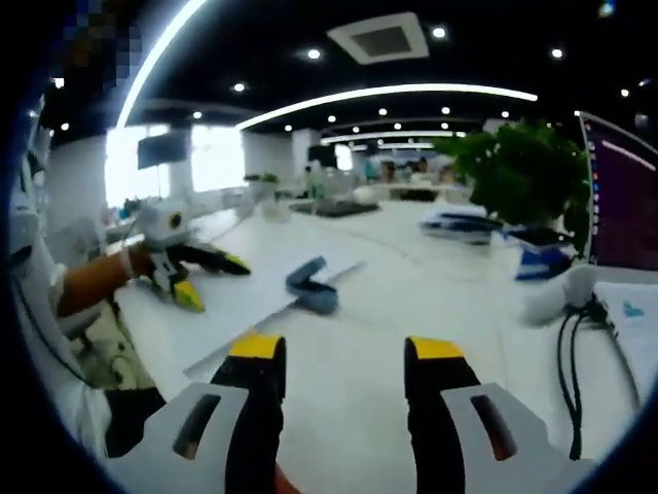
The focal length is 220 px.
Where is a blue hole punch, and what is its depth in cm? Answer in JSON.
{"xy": [319, 297], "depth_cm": 22.3}
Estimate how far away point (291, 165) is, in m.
6.16
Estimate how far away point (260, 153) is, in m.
5.25
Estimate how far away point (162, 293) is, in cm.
24.6
